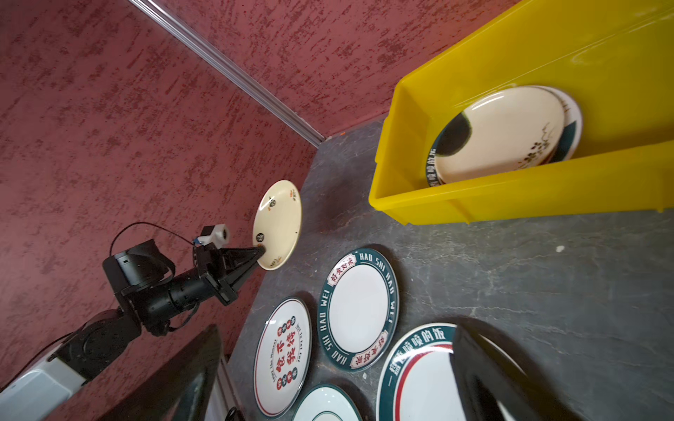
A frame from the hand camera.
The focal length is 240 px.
[request] To push the yellow plastic bin at column 595, row 50 off the farther of the photo's left and right edges, which side of it do I poke, left or right?
[reply] right
[request] Suppose the yellow plastic bin at column 595, row 50 gets bumped leftward in the photo. Does that move it toward the centre?
[reply] yes
